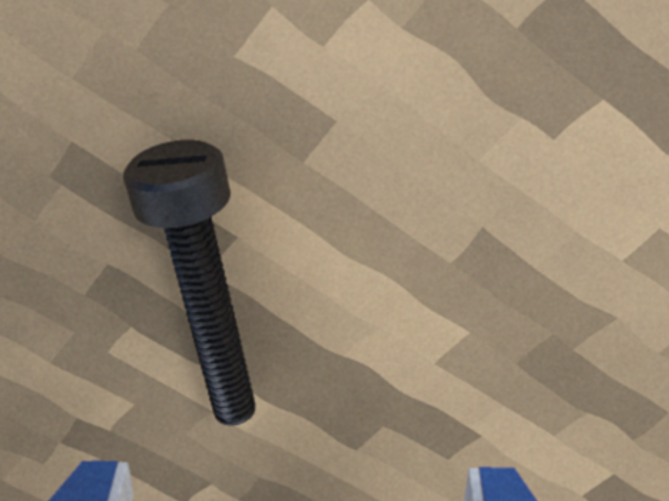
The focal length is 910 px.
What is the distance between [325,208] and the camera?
148 millimetres

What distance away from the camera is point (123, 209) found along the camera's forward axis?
150 millimetres

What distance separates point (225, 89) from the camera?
0.137 metres

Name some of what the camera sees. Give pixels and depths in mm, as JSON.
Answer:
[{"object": "bolt", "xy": [182, 205], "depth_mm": 131}]

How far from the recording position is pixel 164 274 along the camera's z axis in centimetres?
15.7

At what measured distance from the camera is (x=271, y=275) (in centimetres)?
15.6

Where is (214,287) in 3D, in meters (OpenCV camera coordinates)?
(-0.019, 0.006, 0.145)

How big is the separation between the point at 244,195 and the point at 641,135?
2.46 inches

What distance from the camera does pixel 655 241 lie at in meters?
0.149

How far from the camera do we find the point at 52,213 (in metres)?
0.151

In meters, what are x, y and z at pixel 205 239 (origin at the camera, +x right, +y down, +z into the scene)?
(-0.020, -0.002, 0.142)

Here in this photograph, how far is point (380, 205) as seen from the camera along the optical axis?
147mm
